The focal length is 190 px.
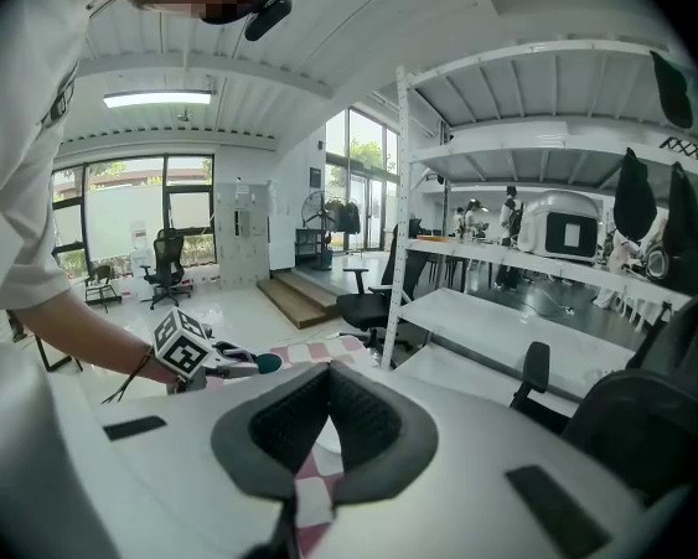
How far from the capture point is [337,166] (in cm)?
423.7

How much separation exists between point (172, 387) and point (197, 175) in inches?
154.10

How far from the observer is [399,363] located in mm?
1460

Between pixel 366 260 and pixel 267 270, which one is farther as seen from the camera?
pixel 366 260

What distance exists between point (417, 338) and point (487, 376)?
80.3cm

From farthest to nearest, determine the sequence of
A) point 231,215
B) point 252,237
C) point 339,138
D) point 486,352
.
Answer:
point 339,138
point 252,237
point 231,215
point 486,352

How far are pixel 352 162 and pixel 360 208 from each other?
126.8 centimetres

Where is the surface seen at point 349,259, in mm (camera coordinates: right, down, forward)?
(3, -470, 4406)

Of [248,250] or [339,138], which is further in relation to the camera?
[339,138]

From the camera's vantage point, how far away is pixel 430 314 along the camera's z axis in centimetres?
93.0

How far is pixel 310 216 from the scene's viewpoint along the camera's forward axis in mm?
3573

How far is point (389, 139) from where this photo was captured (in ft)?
17.05

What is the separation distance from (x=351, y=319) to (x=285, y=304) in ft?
4.13

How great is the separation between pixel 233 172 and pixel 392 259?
10.369ft

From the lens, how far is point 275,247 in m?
3.15

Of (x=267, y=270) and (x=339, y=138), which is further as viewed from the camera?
(x=339, y=138)

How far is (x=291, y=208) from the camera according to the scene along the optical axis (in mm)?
3497

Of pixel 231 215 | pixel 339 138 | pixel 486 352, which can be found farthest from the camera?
pixel 339 138

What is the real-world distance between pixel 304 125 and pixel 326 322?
2.82 meters

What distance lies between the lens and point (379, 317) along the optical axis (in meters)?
1.28

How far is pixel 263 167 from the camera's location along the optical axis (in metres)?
2.96

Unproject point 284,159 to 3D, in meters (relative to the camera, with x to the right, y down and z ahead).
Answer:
(-1.241, -2.391, 3.160)

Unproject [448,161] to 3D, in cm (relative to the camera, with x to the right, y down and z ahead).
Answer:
(47.4, -54.1, 73.9)
